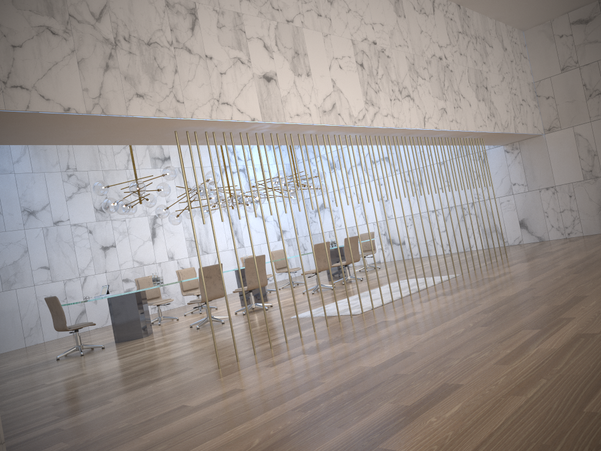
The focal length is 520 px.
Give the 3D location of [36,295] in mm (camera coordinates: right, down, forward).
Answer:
(-5752, 1516, 11347)

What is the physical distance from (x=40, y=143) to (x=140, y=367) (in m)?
2.79

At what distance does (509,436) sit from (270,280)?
13.8 metres

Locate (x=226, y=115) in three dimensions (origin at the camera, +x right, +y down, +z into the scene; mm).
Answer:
(-774, -1150, 5468)

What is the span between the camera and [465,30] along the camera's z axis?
10.1 meters

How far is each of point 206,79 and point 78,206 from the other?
823 cm

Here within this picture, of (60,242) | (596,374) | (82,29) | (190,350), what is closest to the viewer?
(596,374)

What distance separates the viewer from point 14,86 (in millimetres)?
4009

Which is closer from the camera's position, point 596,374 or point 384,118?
point 596,374

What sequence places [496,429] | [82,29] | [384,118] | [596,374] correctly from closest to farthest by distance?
1. [496,429]
2. [596,374]
3. [82,29]
4. [384,118]

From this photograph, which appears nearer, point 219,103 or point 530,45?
point 219,103

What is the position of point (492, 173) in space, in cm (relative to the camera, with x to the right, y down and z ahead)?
(488, -132, 1326)

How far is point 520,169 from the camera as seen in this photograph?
12.8 meters

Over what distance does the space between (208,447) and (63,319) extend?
19.4 ft

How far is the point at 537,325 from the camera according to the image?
14.8 feet

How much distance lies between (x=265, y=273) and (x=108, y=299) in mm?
2769

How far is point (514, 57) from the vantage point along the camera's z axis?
11.7 m

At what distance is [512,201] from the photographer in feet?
42.6

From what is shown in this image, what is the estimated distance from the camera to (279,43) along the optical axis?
6223 mm

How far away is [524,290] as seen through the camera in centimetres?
637

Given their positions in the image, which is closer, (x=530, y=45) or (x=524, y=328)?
(x=524, y=328)

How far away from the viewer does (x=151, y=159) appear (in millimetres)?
13872

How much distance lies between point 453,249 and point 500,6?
6.29m
